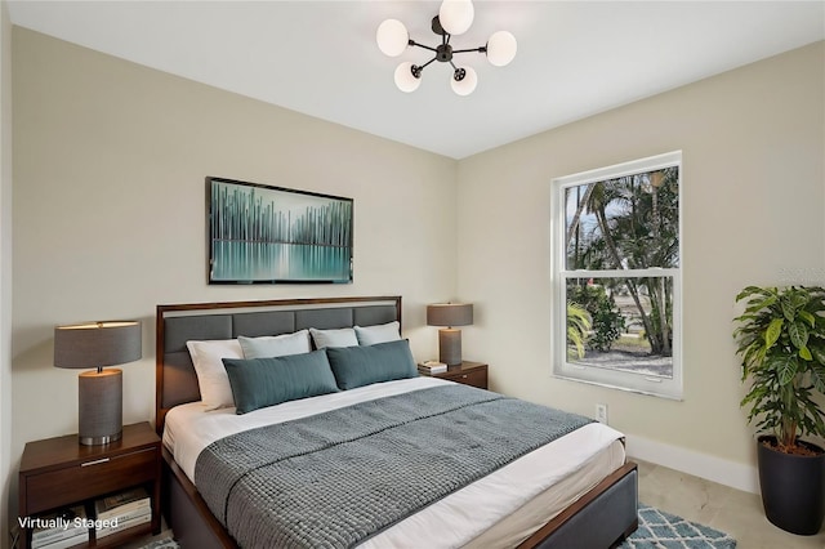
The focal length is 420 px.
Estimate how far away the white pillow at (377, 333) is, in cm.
343.8
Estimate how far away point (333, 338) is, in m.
3.143
